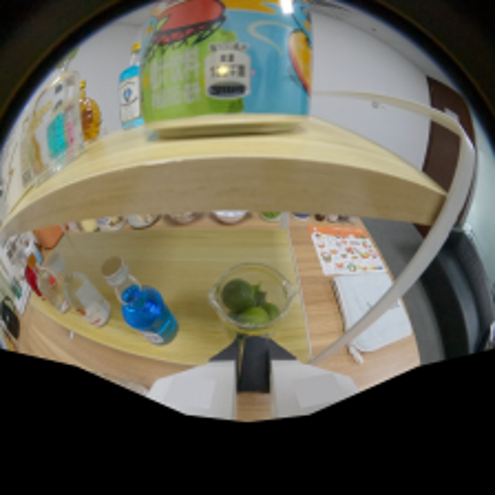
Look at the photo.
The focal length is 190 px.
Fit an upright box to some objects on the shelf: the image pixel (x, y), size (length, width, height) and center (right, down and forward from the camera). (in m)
blue liquid bottle: [144, 308], [0.036, 0.026, 0.098], [-0.080, 0.051, 0.131] m

